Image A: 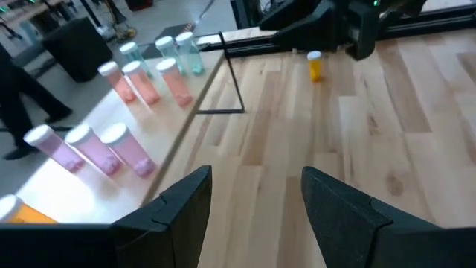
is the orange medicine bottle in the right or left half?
Left.

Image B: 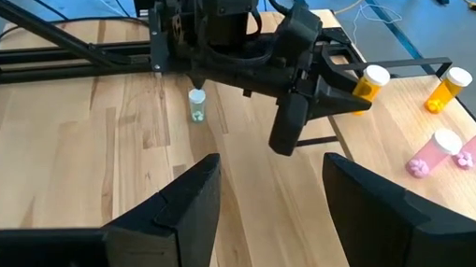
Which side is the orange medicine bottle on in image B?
Right.

